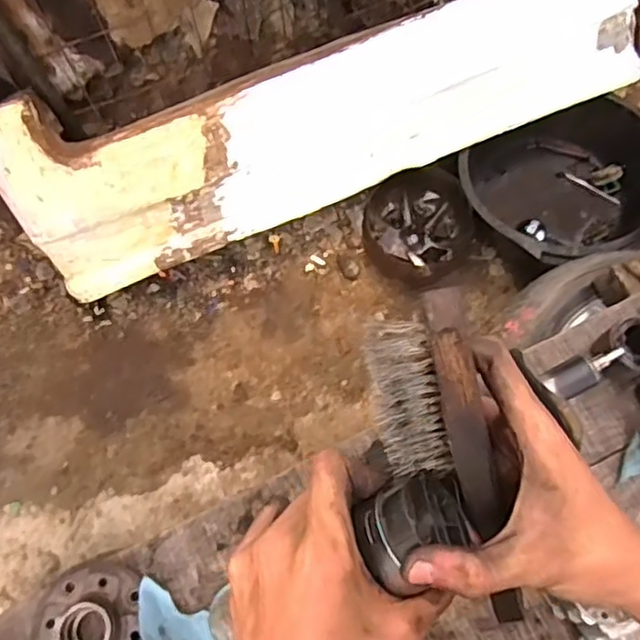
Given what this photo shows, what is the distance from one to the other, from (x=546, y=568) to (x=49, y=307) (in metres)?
1.369

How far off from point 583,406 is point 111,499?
3.017 ft

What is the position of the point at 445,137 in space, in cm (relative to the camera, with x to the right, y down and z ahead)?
(27.6, -40.3, 142.0)

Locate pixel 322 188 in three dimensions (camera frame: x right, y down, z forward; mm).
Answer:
(4, -285, 1386)

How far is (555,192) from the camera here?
1.549m

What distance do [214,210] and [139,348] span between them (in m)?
0.363

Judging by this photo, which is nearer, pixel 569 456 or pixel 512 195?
pixel 569 456

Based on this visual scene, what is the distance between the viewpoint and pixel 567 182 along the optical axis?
60.49 inches

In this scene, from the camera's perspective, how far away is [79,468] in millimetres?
1327

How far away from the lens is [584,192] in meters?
1.533

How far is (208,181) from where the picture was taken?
1.261 meters

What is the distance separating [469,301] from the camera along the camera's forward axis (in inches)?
59.26

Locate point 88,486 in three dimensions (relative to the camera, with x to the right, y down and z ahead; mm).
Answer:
(-469, 334, 1322)

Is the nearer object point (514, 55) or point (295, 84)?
point (295, 84)

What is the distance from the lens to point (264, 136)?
1254 millimetres

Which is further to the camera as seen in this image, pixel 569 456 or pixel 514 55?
pixel 514 55

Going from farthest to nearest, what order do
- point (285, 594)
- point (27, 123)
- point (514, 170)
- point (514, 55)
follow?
point (514, 170)
point (514, 55)
point (27, 123)
point (285, 594)

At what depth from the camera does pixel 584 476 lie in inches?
12.13

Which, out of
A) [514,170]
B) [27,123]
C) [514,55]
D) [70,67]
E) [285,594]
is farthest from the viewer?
[514,170]

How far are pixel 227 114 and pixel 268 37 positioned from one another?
403 millimetres

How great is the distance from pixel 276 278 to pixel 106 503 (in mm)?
591

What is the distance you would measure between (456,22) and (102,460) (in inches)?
44.90

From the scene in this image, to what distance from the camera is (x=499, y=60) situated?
53.71 inches
